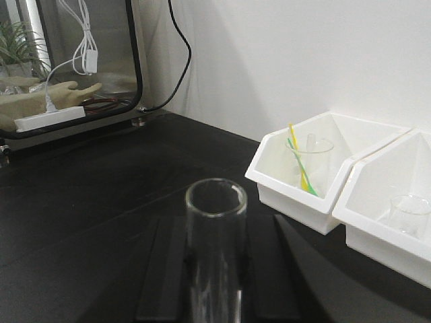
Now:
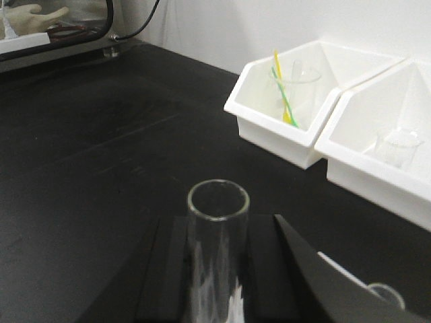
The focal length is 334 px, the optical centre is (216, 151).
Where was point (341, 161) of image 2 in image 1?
[357, 227]
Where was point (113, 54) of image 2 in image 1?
[140, 124]
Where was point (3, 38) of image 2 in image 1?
[45, 112]
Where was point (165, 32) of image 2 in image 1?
[187, 102]
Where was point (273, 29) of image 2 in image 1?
[286, 102]
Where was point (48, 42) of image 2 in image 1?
[83, 115]
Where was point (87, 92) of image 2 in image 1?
[118, 160]
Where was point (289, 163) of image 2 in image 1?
[308, 228]
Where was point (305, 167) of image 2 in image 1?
[325, 233]
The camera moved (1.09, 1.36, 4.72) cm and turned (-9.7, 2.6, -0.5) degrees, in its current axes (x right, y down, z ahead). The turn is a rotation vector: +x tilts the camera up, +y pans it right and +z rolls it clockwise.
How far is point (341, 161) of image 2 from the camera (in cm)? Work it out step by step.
In image 1: (357, 227)
Lens distortion: small
With the camera's turn undone = (357, 227) rotated by (9.7, -2.6, 0.5) degrees = (336, 169)
Parallax in y = 169 - 161 = 8 px, too small to triangulate
Estimated depth ~ 40.3 cm
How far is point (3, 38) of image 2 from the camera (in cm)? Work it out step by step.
In image 1: (45, 112)
Lens distortion: small
With the camera's turn undone = (45, 112) rotated by (9.7, -2.6, 0.5) degrees = (19, 49)
Parallax in x = 19 - 3 = 16 px
Pixels from centre = 19 - 216 = -197 px
Depth = (focal length * move right - pixels from centre * move ahead) / parallax = (334 * 1.09 - (-197) * 4.72) / 16 = (364.06 - (-929.84)) / 16 = 1293.9 / 16 = 80.9 cm
